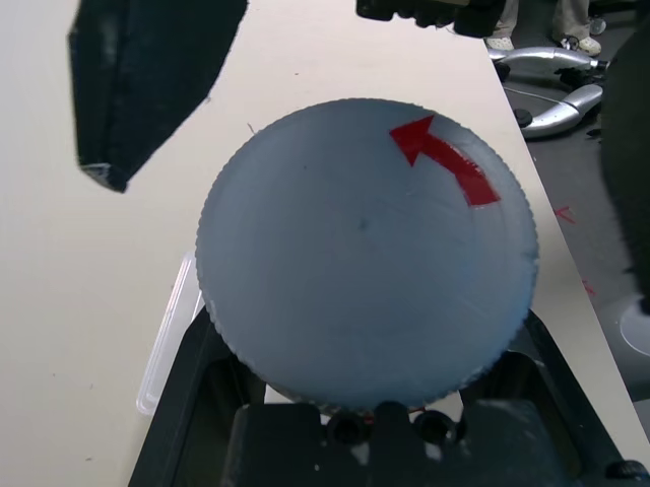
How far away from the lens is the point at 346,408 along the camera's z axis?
2.44 inches

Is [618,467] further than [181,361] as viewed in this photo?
No

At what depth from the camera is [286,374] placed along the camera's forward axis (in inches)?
2.49

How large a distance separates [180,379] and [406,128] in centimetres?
6.7

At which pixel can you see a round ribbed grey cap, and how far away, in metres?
(367,255), 0.066 metres

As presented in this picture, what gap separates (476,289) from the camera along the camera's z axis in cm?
6.6

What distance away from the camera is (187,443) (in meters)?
0.069

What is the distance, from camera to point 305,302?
0.215 feet

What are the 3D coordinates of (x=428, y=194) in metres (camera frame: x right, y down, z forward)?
(0.018, -0.009, 0.071)

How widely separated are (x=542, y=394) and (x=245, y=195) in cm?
6.7

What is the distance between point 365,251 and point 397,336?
0.015m

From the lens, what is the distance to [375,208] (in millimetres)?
70

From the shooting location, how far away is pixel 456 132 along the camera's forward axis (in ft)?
0.258

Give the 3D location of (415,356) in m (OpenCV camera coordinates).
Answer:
(0.014, 0.018, 0.063)

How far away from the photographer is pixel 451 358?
6.3cm
